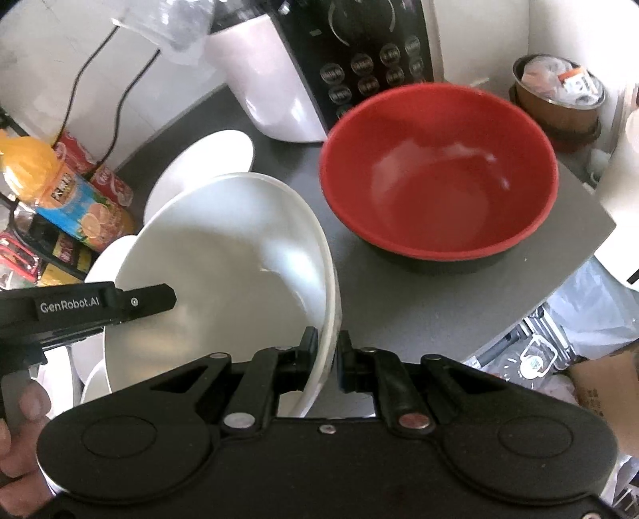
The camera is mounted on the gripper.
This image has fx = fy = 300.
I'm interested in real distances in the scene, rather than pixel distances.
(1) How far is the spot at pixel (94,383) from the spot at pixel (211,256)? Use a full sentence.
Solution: From the spot at pixel (94,383) to the spot at pixel (211,256) it is 18.7 cm.
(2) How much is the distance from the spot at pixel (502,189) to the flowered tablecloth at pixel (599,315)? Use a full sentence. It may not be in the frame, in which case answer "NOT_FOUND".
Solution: NOT_FOUND
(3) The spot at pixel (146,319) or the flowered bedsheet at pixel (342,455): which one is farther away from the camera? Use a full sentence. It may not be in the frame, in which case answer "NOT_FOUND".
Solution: NOT_FOUND
